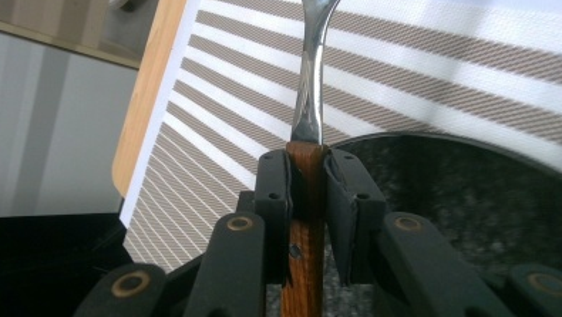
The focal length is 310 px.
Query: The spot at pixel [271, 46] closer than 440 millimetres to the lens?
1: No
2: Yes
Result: 2
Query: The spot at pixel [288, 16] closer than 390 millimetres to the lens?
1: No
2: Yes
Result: 2
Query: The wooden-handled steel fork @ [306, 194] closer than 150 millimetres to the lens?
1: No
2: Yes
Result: 2
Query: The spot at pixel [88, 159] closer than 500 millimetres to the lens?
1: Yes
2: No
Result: 2
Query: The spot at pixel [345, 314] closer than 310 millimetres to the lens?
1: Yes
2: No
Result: 1
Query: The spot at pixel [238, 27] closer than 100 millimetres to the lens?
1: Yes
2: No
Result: 2
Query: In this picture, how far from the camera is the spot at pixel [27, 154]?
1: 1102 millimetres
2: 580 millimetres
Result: 1
